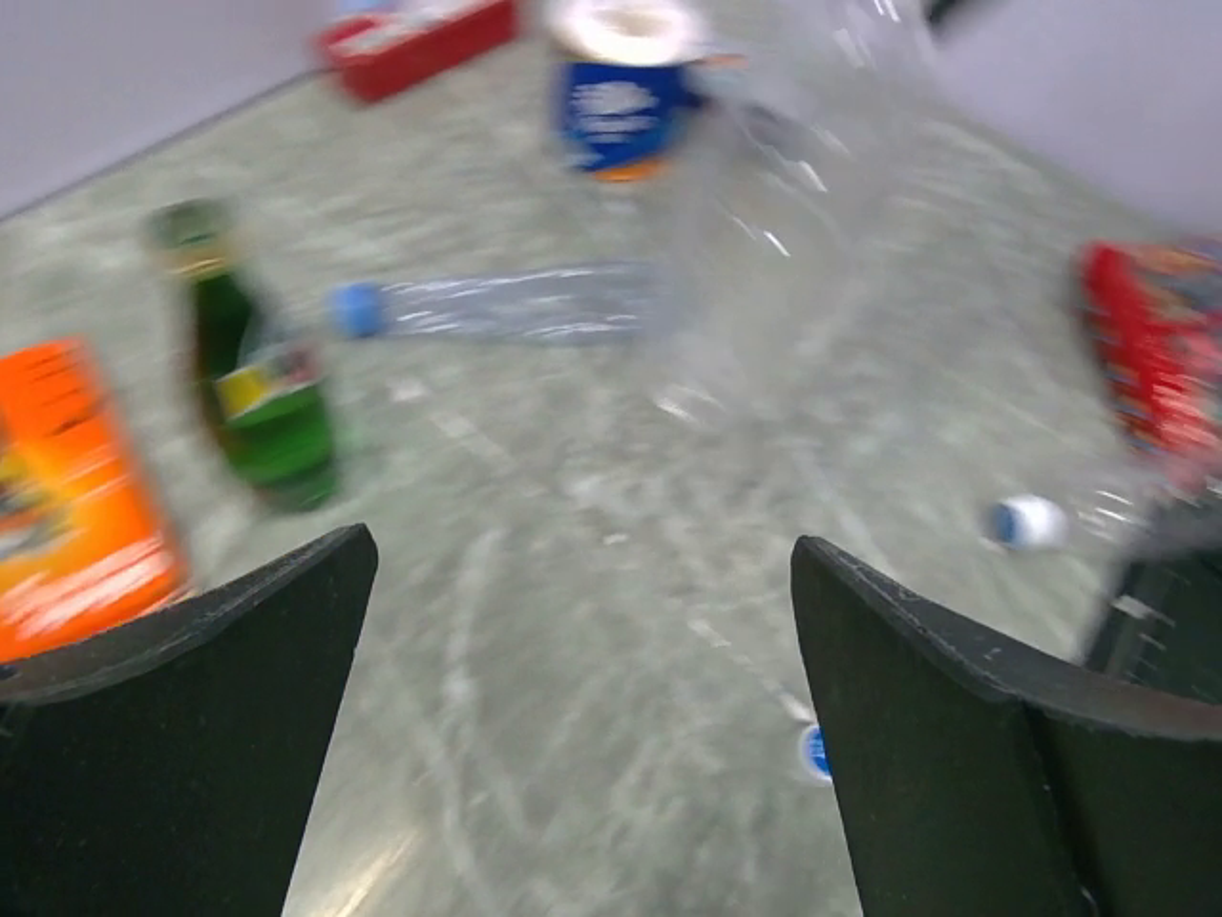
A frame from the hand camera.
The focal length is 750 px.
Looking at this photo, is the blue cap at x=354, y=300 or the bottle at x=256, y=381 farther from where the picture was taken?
blue cap

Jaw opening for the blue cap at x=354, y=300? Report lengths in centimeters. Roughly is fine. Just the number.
3

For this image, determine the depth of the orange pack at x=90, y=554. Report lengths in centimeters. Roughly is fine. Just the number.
37

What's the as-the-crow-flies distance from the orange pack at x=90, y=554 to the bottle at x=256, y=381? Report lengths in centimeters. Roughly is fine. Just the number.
14

